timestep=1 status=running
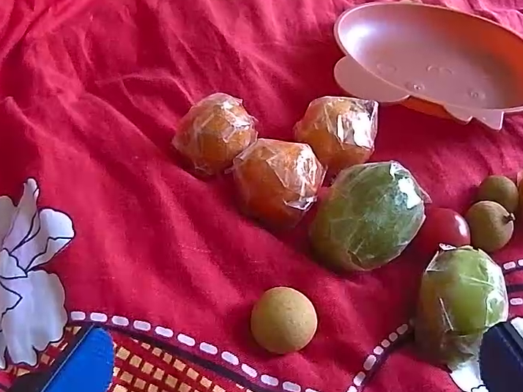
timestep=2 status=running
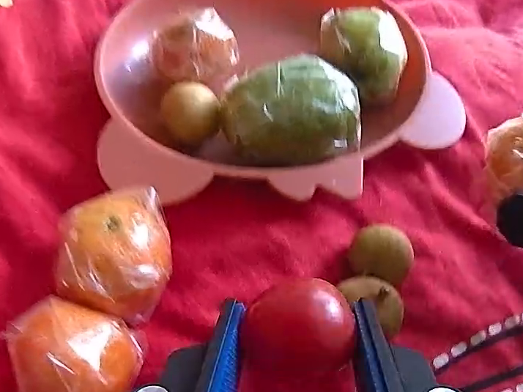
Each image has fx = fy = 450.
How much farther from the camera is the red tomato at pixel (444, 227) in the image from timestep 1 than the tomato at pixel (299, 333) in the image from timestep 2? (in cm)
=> 10.3 centimeters
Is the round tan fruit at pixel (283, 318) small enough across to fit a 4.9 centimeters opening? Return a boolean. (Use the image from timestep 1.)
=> True
